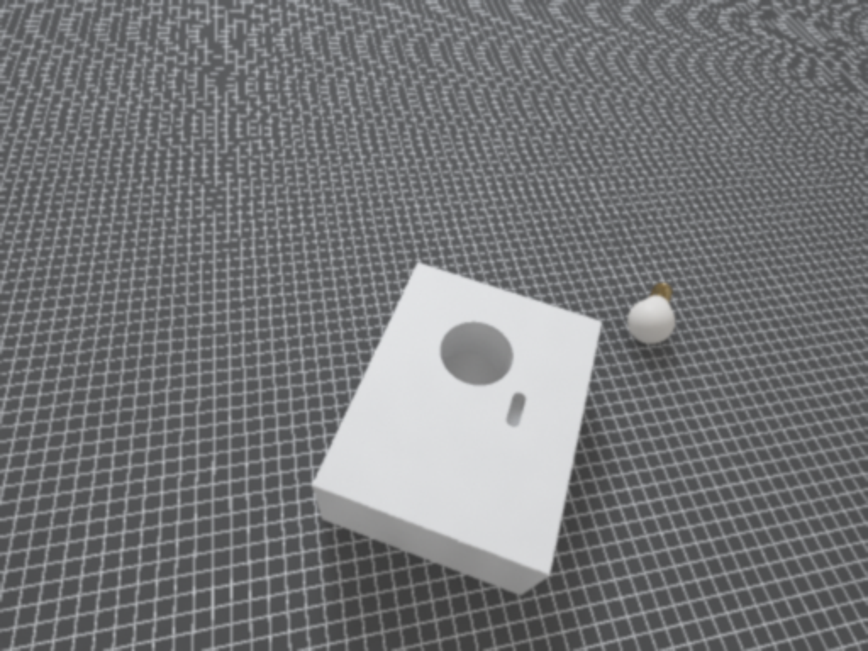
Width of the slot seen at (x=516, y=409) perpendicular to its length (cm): 0.7
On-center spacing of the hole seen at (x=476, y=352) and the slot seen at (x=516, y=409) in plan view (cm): 3.8
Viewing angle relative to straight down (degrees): 34
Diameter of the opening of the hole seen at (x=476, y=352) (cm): 4.0
